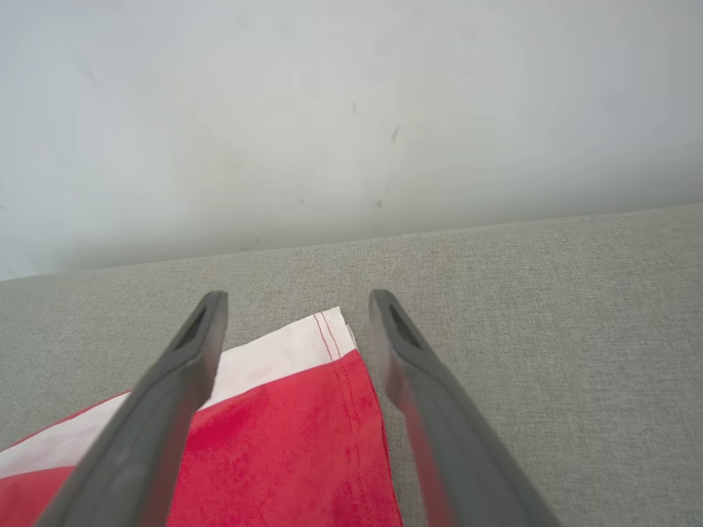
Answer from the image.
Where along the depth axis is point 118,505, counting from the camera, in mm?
50
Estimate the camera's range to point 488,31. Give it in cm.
25.8
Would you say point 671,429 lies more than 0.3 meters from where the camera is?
nope
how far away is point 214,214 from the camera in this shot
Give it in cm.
44.2
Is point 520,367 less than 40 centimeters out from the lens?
yep
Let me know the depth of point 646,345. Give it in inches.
7.6
